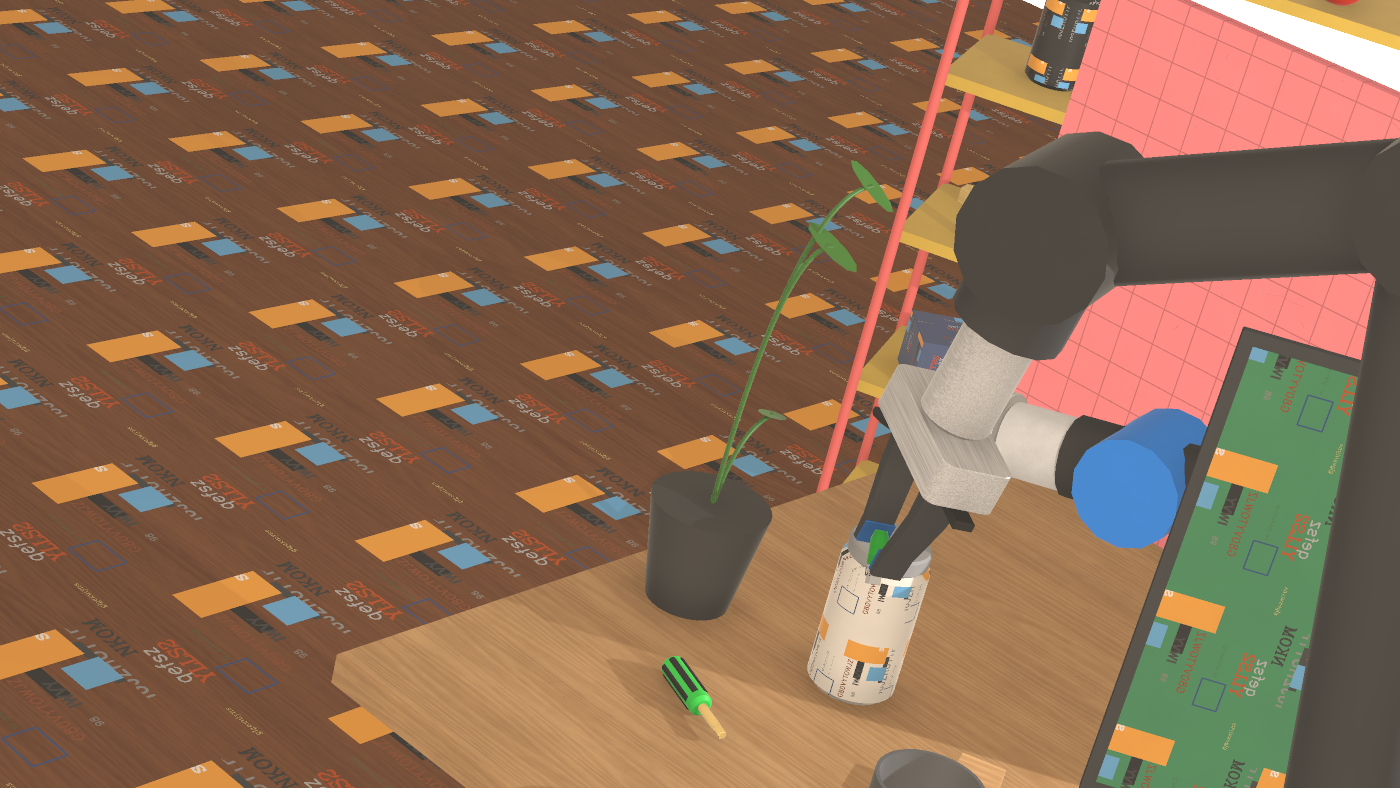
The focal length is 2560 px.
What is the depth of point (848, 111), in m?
5.792
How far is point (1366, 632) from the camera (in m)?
1.419
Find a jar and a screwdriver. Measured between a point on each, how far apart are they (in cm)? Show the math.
Jar: at (866, 627), depth ≈ 204.7 cm
Screwdriver: at (690, 691), depth ≈ 201.1 cm
Gap in the image plane ≈ 14.8 cm
Depth gap = 204.7 - 201.1 = 3.6 cm
Straight-line distance = sqrt(gap in the image plane^2 + depth gap^2) = sqrt(14.8^2 + 3.6^2) = 15.2 cm
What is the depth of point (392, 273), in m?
4.420
